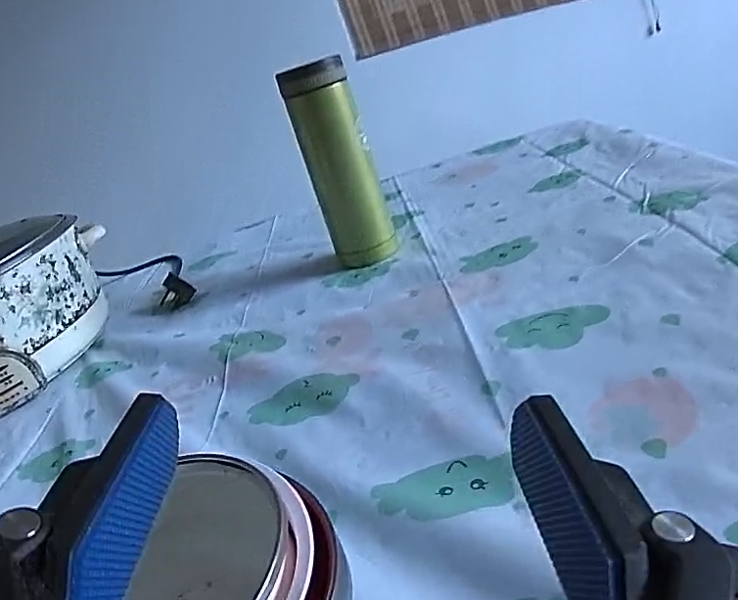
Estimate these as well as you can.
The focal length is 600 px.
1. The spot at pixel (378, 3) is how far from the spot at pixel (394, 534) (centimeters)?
178.7 centimeters
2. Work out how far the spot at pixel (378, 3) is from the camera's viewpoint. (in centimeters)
171.3 centimeters
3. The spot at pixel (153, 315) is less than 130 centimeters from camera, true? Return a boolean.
true
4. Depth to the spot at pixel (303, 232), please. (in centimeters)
69.5 centimeters
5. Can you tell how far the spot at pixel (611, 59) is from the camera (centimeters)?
177.9 centimeters
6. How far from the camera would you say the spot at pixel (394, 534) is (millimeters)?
245 millimeters
